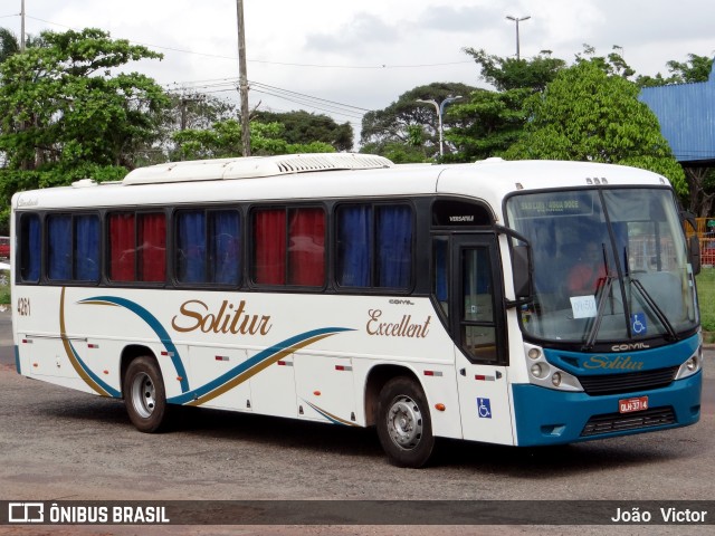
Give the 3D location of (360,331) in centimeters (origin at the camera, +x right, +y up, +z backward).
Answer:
(3, -60, -1359)

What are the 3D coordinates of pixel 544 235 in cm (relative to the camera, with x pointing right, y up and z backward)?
(162, 29, -1240)

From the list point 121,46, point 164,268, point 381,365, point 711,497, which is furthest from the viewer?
point 121,46

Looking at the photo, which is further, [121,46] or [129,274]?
[121,46]

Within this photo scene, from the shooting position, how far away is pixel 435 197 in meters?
13.0

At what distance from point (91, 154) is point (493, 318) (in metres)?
37.6

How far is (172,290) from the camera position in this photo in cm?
1605

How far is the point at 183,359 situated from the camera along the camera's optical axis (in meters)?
15.9

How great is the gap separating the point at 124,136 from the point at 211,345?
1360 inches

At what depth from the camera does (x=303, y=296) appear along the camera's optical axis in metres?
14.3

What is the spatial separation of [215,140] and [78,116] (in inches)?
223

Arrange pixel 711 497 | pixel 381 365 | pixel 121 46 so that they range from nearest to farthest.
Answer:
pixel 711 497 < pixel 381 365 < pixel 121 46

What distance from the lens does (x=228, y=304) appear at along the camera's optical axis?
50.1 ft

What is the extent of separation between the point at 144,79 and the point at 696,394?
3751 centimetres

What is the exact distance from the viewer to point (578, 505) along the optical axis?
425 inches

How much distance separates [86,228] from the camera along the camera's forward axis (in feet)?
57.4

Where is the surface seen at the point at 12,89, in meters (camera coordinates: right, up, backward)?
(-11.69, 6.04, -48.47)

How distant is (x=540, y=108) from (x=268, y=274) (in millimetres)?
40721

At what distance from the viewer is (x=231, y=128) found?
4484 cm

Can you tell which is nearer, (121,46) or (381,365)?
(381,365)

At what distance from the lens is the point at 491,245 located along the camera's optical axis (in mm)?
12367

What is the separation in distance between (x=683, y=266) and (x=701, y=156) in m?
42.6
